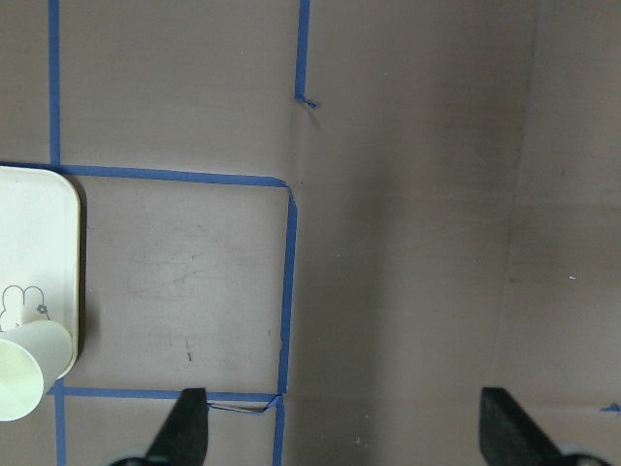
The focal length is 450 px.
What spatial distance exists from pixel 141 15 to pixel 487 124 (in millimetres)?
363

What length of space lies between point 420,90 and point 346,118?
81 mm

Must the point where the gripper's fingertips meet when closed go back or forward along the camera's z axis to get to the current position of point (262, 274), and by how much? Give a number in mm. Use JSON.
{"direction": "forward", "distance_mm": 319}

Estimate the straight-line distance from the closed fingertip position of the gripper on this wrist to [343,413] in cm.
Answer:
37.8

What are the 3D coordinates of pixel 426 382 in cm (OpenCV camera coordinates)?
(12.8, 16.7, 50.9)

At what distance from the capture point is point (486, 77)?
1.514 ft

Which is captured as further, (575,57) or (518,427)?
(575,57)

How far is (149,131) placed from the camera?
0.450m

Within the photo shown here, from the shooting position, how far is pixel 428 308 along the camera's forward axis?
1.625 ft

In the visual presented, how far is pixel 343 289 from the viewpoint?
0.487m

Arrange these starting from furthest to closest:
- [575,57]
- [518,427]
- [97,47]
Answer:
[575,57] > [97,47] > [518,427]

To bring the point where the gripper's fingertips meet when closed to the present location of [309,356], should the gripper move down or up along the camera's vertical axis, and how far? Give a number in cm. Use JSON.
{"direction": "down", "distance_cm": 7.7}

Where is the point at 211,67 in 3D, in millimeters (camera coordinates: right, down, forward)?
(-101, -165, 444)

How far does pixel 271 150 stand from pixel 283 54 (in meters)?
0.095

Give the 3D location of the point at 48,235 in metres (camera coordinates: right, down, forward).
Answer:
(-0.271, 0.001, 0.460)

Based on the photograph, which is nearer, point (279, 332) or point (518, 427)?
point (518, 427)

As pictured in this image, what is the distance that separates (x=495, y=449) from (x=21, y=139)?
0.489m

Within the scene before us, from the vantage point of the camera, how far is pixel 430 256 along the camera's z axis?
487 mm

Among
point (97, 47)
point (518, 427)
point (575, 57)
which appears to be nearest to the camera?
point (518, 427)

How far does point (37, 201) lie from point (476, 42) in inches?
18.62

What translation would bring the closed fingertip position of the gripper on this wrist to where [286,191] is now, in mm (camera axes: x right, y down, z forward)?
(-40, -102, 307)

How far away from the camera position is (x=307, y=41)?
0.446 meters

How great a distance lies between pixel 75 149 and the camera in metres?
0.449

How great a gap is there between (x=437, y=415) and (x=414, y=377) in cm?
5.5

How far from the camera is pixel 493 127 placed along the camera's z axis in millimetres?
470

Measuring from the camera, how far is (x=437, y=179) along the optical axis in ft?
1.556
